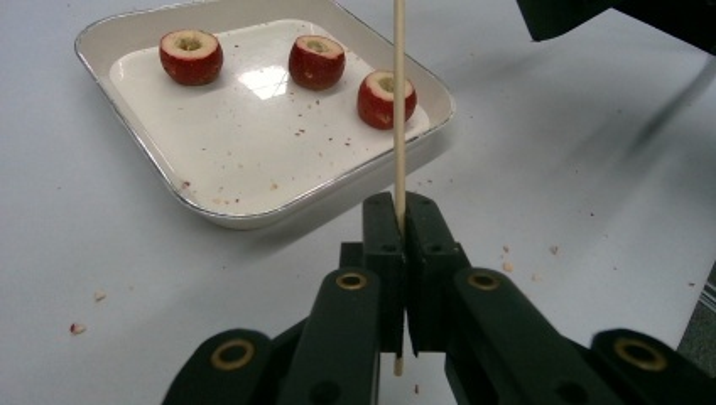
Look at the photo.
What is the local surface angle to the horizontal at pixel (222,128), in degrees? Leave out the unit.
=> 1
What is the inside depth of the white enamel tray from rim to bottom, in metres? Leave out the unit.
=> 0.015
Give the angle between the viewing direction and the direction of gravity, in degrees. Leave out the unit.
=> 39
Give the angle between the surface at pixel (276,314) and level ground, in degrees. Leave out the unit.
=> 0
